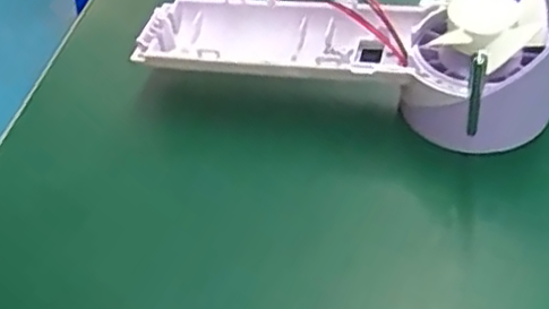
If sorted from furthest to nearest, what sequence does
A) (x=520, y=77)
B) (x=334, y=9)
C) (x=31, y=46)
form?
1. (x=31, y=46)
2. (x=334, y=9)
3. (x=520, y=77)

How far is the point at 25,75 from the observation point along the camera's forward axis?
1959 mm

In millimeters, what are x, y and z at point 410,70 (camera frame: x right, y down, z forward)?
(52, -32, 286)

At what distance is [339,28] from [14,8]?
1810 millimetres

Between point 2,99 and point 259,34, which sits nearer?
point 259,34

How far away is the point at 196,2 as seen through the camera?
334mm

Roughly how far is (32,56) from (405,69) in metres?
1.810

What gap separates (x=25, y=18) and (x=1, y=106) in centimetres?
23.9

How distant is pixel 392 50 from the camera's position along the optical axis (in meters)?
0.303

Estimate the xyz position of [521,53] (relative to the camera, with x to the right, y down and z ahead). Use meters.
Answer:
(0.095, -0.039, 0.285)

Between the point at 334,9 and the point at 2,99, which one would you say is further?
the point at 2,99

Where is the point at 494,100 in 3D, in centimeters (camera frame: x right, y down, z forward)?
(8.3, -2.1, 28.1)

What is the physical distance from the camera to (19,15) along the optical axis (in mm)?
1953

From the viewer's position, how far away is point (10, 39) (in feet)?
6.439

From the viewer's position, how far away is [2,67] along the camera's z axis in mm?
1978

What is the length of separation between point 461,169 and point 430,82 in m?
0.039

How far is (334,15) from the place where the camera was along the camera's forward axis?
312 mm

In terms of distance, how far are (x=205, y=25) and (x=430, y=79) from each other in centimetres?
10.7

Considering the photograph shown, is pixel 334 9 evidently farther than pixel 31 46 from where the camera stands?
No

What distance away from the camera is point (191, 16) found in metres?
0.336

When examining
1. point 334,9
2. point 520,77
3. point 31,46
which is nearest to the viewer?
point 520,77

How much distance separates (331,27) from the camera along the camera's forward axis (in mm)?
318

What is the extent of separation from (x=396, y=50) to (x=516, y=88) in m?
0.050
